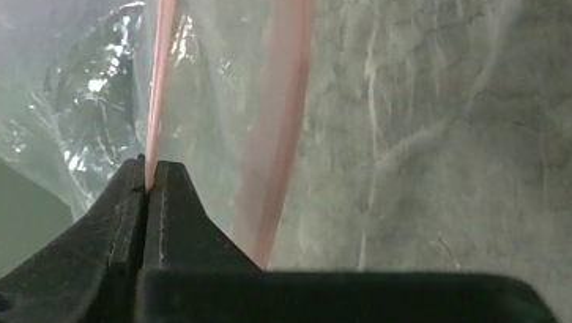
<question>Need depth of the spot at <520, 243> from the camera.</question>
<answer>~13.5 centimeters</answer>
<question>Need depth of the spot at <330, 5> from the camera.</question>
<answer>~17.5 centimeters</answer>
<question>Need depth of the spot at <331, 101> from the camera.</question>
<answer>~18.5 centimeters</answer>
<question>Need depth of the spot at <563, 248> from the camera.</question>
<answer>~12.6 centimeters</answer>
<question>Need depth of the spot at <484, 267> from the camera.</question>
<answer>~14.5 centimeters</answer>
